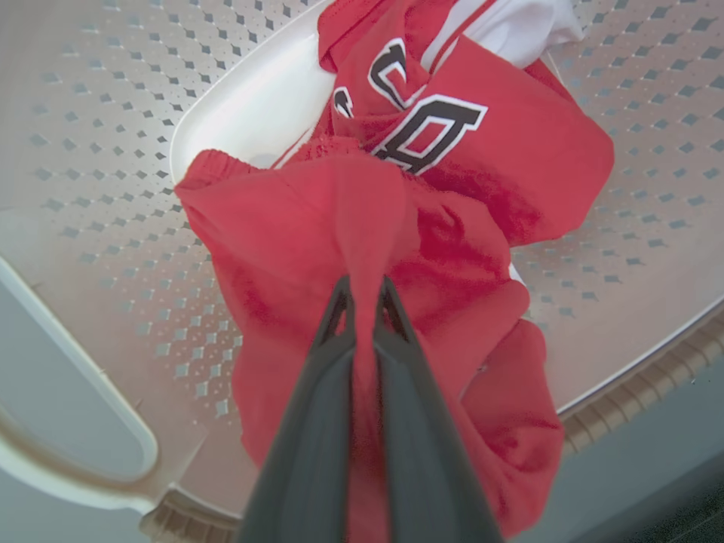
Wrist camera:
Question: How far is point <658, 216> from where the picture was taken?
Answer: 156mm

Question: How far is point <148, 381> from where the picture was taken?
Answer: 150mm

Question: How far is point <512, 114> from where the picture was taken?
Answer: 154mm

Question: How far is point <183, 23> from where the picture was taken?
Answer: 175mm

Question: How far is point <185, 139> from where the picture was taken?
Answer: 232mm

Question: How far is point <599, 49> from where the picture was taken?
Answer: 193mm

